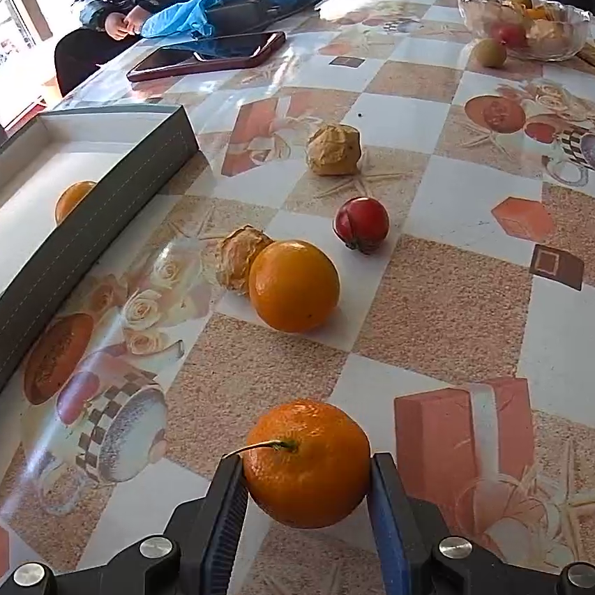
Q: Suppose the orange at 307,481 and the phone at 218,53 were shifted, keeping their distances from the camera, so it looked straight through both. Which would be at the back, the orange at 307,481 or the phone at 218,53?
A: the phone
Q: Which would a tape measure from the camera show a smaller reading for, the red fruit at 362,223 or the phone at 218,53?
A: the red fruit
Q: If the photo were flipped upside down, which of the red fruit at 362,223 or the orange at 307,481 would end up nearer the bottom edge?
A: the red fruit
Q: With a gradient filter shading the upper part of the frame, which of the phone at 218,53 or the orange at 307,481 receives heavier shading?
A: the phone
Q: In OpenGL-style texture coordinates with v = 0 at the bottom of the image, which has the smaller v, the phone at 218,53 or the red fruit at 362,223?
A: the red fruit
